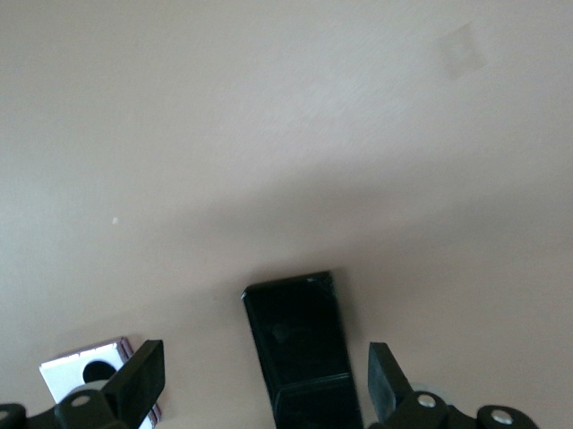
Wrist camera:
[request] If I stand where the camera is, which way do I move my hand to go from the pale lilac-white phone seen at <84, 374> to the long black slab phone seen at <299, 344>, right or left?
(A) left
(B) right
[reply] B
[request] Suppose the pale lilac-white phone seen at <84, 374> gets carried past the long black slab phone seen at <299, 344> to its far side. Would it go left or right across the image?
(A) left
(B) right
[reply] B
